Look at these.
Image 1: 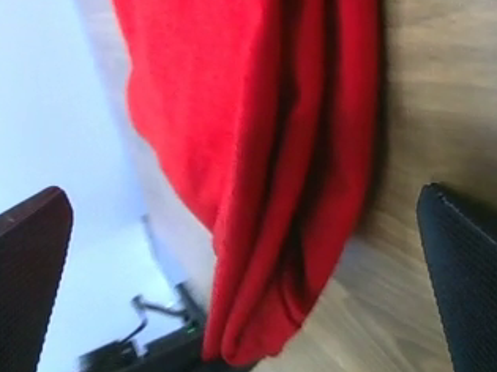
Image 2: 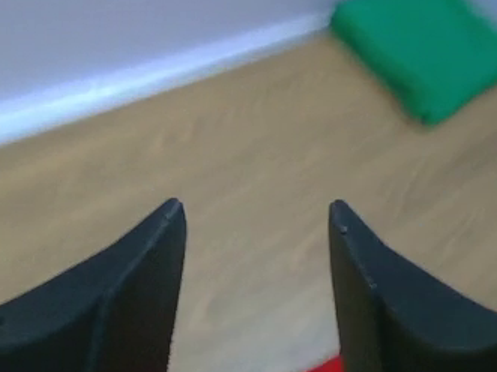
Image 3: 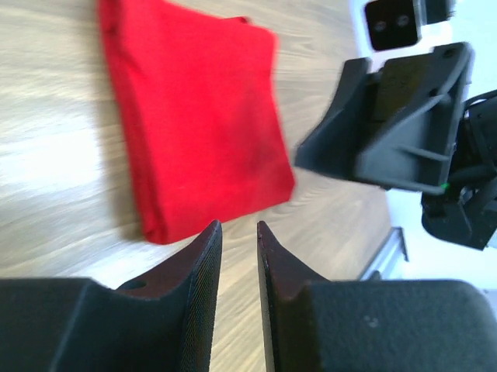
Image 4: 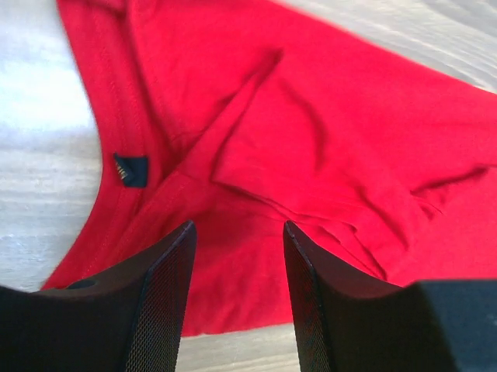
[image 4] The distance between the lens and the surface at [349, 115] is 0.202m.
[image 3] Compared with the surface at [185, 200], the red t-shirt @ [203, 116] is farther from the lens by 0.037m.
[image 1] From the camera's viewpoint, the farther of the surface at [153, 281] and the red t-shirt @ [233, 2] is the surface at [153, 281].
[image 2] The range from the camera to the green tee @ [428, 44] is 0.720m.
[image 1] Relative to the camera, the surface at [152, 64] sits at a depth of 0.223m.
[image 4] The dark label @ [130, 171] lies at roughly 0.156m from the camera.
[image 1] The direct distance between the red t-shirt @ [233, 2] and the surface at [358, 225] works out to 0.083m.
